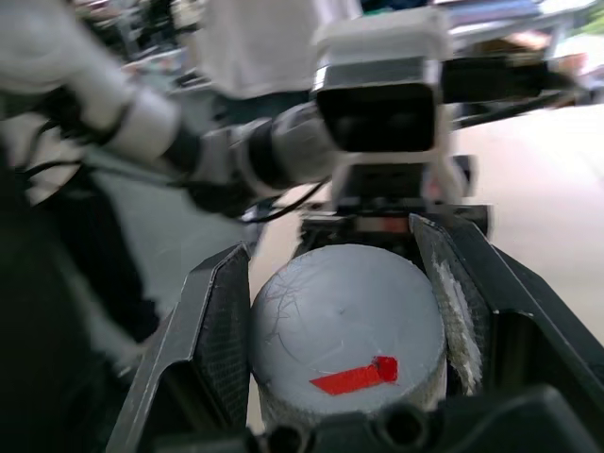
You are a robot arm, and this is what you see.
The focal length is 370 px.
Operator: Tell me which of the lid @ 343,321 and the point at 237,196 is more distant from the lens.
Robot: point at 237,196
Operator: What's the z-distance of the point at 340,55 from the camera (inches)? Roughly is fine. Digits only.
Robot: 5
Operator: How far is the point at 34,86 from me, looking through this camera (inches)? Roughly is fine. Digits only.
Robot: 9
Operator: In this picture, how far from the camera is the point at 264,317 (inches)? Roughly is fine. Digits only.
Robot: 3
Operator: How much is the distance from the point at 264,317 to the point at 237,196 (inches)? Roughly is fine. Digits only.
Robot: 11
